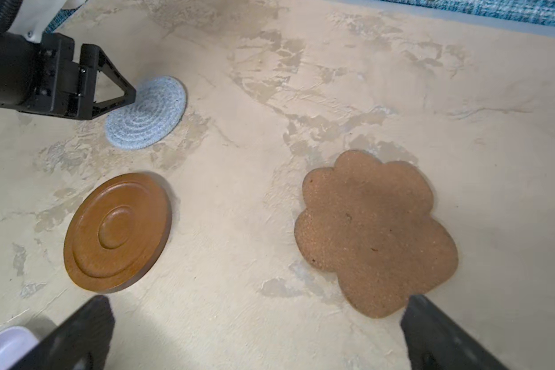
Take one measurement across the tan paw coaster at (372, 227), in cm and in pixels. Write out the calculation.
Actual size ≈ 11.3 cm
Edge pixels: (311, 265), (434, 195)
Size in pixels = √((434 − 311)² + (265 − 195)²) = 142 px
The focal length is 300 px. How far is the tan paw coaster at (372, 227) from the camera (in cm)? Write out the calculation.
Distance = focal length × actual size / size in pixels = 300 × 11.3 / 142 = 23.9 cm
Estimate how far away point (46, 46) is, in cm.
26.2
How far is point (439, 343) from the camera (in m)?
0.08
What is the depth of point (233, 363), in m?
0.22
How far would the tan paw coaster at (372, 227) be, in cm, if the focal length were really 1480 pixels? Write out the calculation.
Distance = focal length × actual size / size in pixels = 1480 × 11.3 / 142 = 117.8 cm
